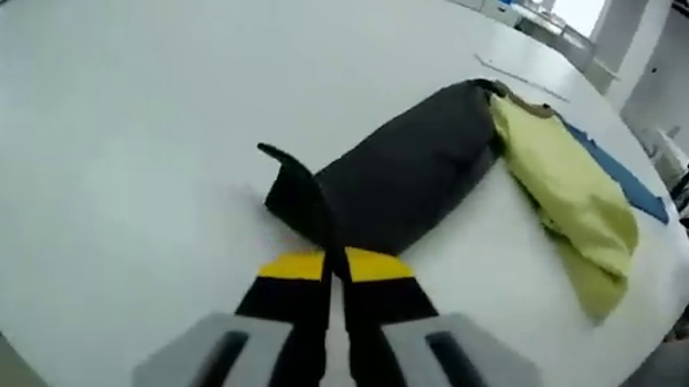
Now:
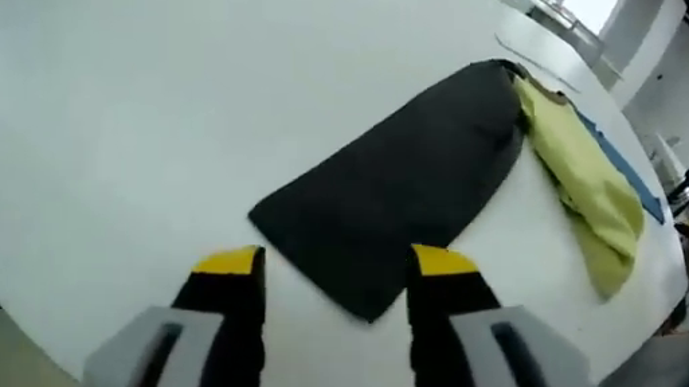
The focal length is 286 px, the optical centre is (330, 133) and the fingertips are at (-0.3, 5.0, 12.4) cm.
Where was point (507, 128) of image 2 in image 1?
[477, 153]
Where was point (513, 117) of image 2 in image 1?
[487, 139]
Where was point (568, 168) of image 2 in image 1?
[549, 189]
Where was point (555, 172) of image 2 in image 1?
[534, 195]
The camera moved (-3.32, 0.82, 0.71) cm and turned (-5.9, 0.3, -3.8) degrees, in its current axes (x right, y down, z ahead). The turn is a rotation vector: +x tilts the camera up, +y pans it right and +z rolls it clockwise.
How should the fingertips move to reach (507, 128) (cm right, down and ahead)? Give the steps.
Same point in image 1: (477, 153)
Lens distortion: too large to triangulate
Depth by eye: about 25.3 cm
Right of the camera: about 18.1 cm
Down from the camera: about -0.5 cm
From the fingertips = (right, down, depth) - fingertips = (18.1, -0.5, 25.3) - (-0.3, 5.0, 12.4) = (18.4, -5.5, 12.9) cm
Between the fingers? no
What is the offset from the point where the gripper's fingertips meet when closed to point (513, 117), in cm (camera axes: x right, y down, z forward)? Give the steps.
Same point in image 1: (487, 139)
Lens distortion: too large to triangulate
Depth by eye: about 26.5 cm
Right of the camera: about 20.0 cm
Down from the camera: about -1.7 cm
From the fingertips = (right, down, depth) - fingertips = (20.0, -1.7, 26.5) - (-0.3, 5.0, 12.4) = (20.3, -6.7, 14.1) cm
Between the fingers? no
